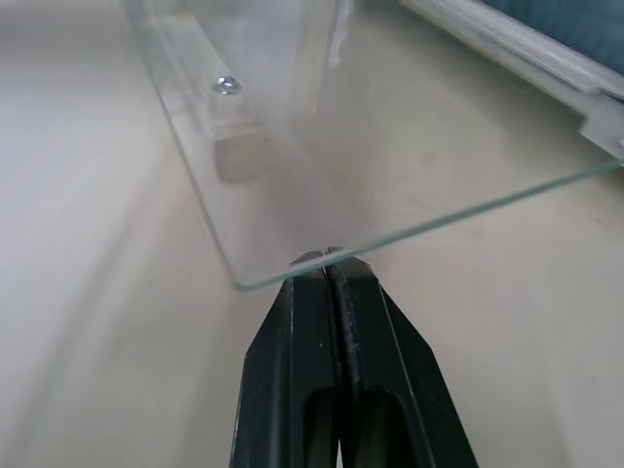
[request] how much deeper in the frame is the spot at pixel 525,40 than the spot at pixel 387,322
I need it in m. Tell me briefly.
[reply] Estimated 0.11 meters.
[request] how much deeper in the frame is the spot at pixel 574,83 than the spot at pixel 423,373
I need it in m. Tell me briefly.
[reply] Estimated 0.10 meters.
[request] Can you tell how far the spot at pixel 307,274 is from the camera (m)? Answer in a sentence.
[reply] That's 0.08 meters.
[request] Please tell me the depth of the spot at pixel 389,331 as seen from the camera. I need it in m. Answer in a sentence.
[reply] It's about 0.06 meters away.
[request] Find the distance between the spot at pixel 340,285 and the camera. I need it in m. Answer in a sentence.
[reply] It's roughly 0.07 meters from the lens.
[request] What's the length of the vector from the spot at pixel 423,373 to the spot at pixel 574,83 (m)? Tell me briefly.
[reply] About 0.17 meters.
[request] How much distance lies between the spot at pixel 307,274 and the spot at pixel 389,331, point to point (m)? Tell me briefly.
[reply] approx 0.02 meters
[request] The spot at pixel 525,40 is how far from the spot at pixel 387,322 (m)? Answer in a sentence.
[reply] I get 0.17 meters.
